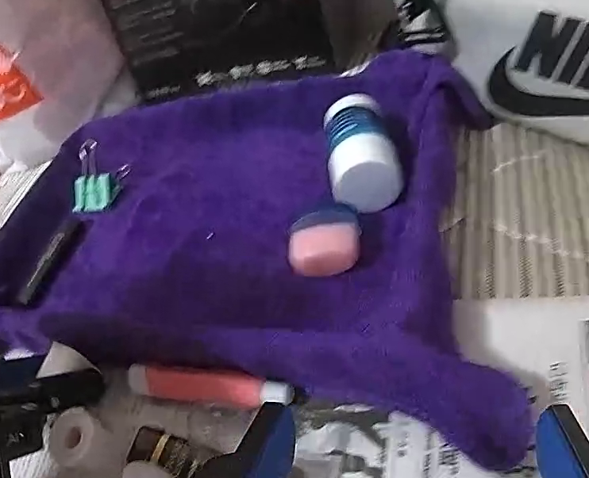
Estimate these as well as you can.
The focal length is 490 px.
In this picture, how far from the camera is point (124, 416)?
9.1 inches
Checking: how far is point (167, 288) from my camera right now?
11.0 inches
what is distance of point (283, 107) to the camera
13.5 inches
